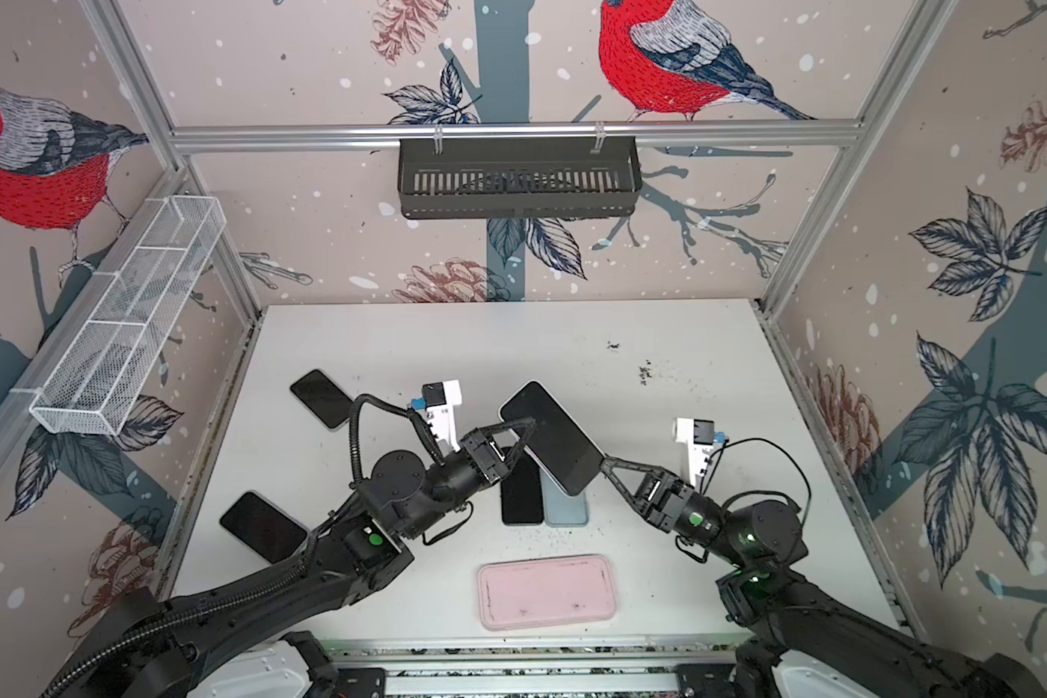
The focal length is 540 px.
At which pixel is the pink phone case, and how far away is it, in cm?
(567, 589), 80.8 cm
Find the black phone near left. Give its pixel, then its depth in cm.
(259, 515), 92.4 cm
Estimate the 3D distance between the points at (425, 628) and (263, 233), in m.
0.835
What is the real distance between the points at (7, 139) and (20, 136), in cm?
2.4
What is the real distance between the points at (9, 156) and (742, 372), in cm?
124.4
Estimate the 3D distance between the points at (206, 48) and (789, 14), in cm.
92.4
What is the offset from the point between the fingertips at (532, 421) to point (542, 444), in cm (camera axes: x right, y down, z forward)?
1.3, 3.0, 0.5
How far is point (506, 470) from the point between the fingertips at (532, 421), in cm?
8.0
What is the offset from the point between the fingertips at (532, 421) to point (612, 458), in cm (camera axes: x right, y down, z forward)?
10.4, 4.8, 0.8
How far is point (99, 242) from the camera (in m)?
0.824
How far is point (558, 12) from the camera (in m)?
0.859
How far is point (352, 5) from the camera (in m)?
0.842
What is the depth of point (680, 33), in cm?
87.3
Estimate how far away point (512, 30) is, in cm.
87.5
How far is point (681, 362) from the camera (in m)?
1.148
